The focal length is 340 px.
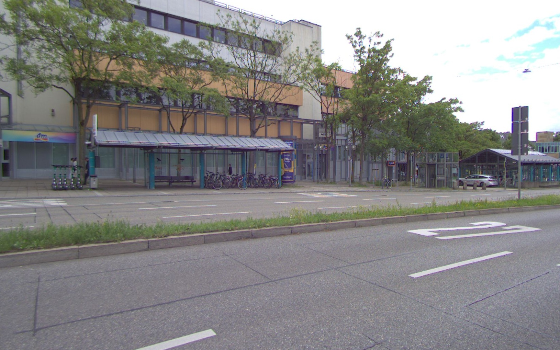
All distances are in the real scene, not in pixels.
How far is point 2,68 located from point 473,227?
1225 inches

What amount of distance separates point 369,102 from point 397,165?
2595 cm

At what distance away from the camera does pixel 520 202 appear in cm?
1342

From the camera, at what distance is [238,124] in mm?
35714

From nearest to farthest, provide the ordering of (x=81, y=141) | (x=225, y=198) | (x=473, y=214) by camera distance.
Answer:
(x=473, y=214)
(x=225, y=198)
(x=81, y=141)

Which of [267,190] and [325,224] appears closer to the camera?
[325,224]

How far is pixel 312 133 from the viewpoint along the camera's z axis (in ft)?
127

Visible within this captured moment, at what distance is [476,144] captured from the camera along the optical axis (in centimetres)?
5056

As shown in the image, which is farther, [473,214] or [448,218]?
[473,214]

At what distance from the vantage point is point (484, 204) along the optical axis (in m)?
12.2

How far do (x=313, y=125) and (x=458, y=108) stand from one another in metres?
18.4

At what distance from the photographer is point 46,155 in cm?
2595

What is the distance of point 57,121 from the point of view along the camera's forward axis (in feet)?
92.2

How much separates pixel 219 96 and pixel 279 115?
40.6ft

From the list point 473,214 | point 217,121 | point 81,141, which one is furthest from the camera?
point 217,121

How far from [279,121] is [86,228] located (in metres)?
34.2

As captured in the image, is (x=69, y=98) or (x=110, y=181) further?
(x=69, y=98)

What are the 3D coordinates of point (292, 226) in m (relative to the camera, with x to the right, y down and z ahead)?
(0.27, 1.07, 7.33)

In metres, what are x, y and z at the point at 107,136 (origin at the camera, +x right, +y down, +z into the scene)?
(-9.64, -2.09, 18.92)

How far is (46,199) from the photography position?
14.6 meters

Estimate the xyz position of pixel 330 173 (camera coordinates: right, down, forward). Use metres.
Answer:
(6.56, -0.11, 43.71)

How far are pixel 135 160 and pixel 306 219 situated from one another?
84.1ft

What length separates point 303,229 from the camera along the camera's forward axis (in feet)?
24.5
